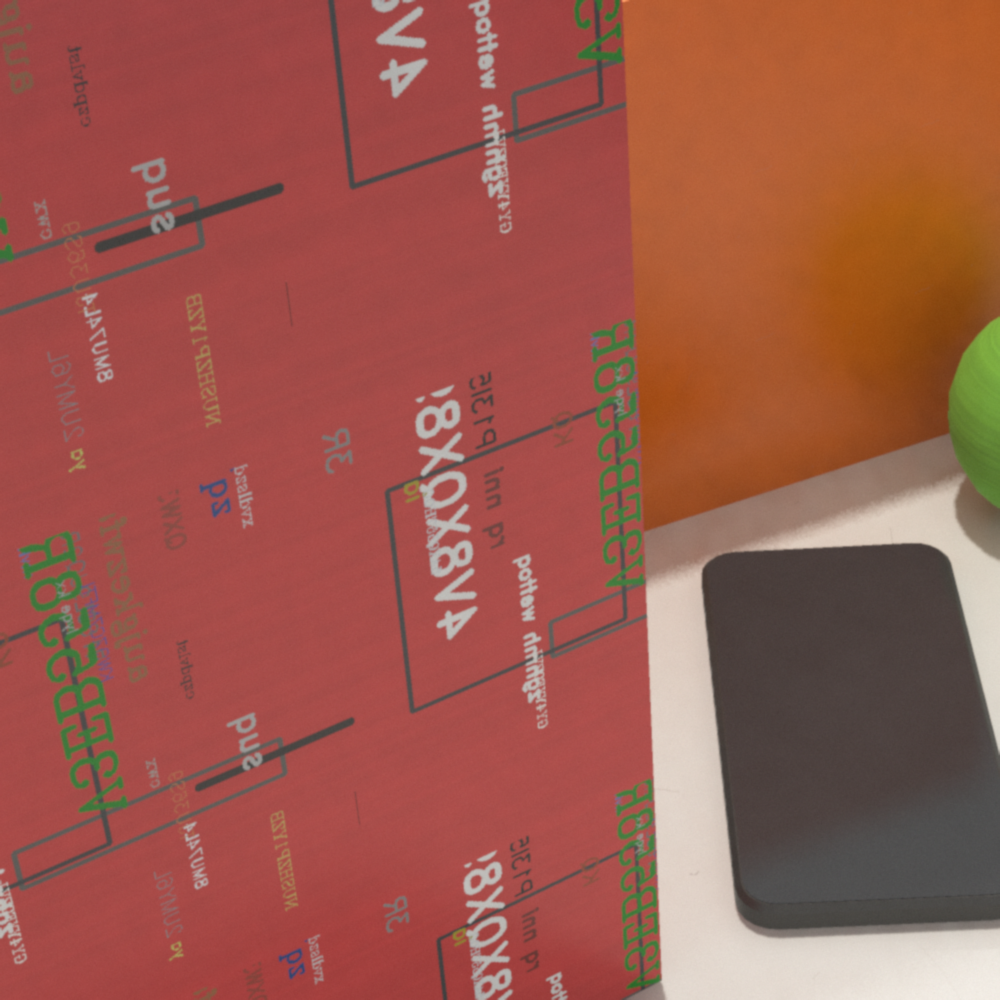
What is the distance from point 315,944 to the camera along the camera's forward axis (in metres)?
0.50

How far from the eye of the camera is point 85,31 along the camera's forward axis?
37.2cm

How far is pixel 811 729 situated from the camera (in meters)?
0.62

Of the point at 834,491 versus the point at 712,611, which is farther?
the point at 834,491

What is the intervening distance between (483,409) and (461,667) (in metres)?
0.06

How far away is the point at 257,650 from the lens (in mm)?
450

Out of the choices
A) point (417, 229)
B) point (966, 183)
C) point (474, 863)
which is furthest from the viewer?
point (966, 183)

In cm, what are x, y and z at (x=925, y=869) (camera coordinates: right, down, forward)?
(10.4, 9.0, 57.9)

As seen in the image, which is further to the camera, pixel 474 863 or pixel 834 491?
pixel 834 491

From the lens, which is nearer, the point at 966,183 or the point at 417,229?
the point at 417,229

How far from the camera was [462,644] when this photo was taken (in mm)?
478

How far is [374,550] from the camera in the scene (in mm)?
454

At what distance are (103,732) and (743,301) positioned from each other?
304mm

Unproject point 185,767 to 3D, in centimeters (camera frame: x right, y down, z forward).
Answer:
(-6.0, 5.1, 45.4)

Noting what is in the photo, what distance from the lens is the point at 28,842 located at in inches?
17.43

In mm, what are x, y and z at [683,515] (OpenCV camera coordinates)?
(56, 5, 720)

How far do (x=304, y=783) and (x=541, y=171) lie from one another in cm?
13.1

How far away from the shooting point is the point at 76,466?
40.9 centimetres

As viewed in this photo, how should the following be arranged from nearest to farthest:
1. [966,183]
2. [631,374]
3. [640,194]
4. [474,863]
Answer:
[631,374] < [474,863] < [640,194] < [966,183]

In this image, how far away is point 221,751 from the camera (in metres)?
0.46

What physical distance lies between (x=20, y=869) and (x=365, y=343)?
11.8cm

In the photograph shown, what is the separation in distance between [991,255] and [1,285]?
407mm
